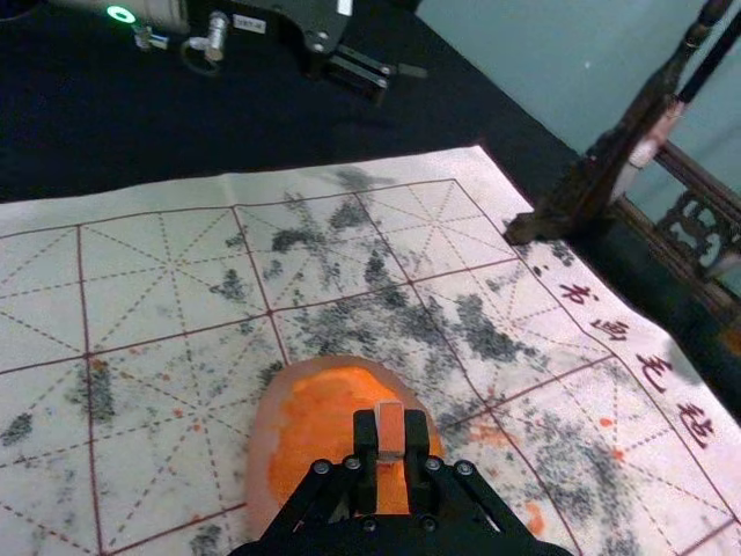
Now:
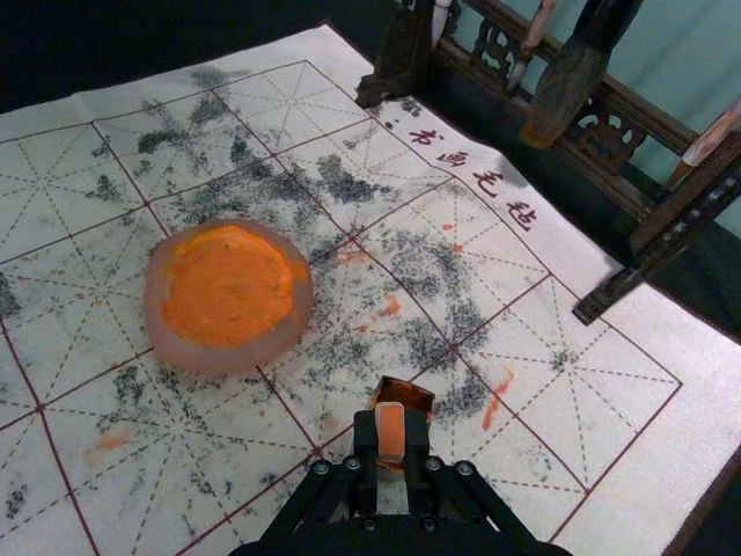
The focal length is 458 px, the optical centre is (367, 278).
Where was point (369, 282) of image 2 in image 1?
[508, 477]
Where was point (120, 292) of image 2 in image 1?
[222, 419]
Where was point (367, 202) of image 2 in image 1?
[508, 363]
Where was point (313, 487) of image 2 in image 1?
on the gripper
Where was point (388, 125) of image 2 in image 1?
[536, 271]
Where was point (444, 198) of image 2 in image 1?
[601, 381]
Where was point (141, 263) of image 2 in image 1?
[251, 386]
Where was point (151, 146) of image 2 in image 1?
[285, 245]
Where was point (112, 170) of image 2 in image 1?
[242, 266]
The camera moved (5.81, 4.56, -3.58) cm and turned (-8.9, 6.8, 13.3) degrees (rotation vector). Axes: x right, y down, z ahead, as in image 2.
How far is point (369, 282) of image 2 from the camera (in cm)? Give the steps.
Match in image 1: (508, 477)
Lens distortion: small
Without the rotation = (508, 477) rotated by (8.9, -6.8, -13.3) degrees = (476, 365)
Shift in x = 476 − 369 = 107 px
Pixels from centre = 476 − 367 = 109 px
Depth = (focal length × move right − pixels from centre × move ahead) ÷ shift = (458 × 5.81 − 109 × (-3.58)) ÷ 107 = (2660.98 − (-390.22)) ÷ 107 = 3051.2 ÷ 107 = 28.5 cm
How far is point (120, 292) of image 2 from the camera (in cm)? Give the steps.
Match in image 1: (222, 419)
Lens distortion: small
Without the rotation = (222, 419) rotated by (8.9, -6.8, -13.3) degrees = (196, 384)
Shift in y = 384 − 292 = 92 px
Pixels from centre = 384 − 278 = 106 px
Depth = (focal length × move down − pixels from centre × move ahead) ÷ shift = (458 × 4.56 − 106 × (-3.58)) ÷ 92 = (2088.48 − (-379.48)) ÷ 92 = 2467.96 ÷ 92 = 26.8 cm
